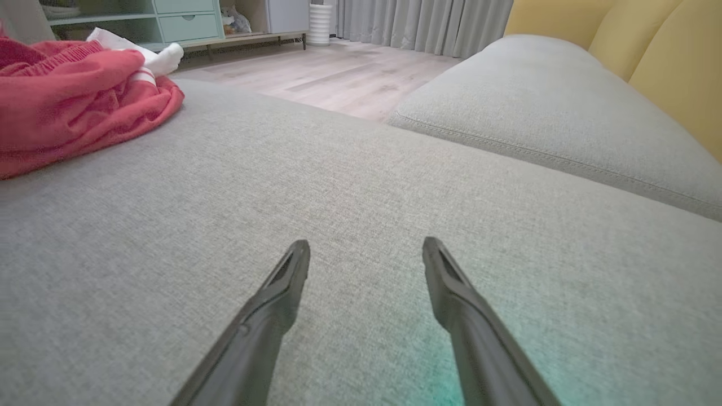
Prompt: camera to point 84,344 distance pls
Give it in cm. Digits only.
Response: 9.9

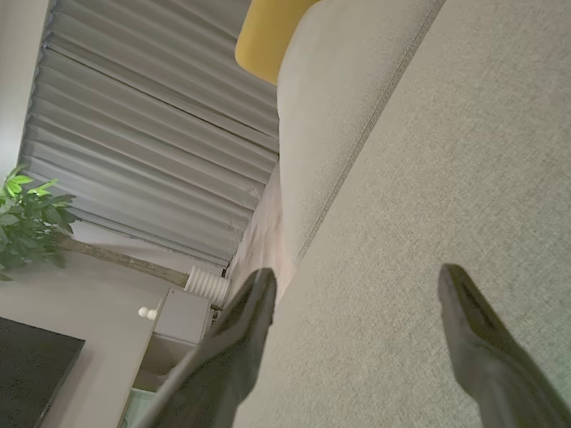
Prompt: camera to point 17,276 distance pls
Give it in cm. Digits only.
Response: 325.8

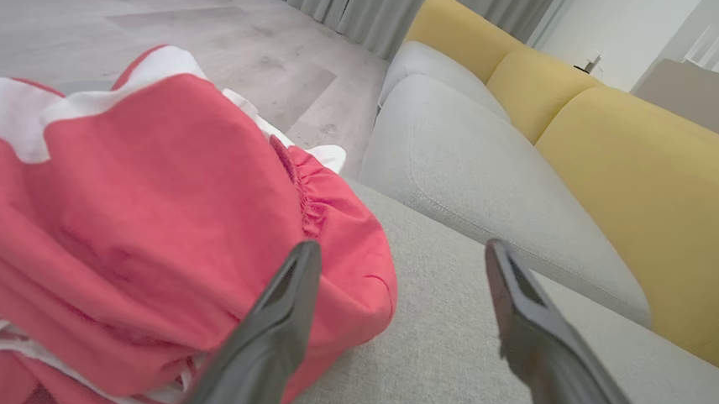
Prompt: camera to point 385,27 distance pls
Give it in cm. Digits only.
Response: 352.2

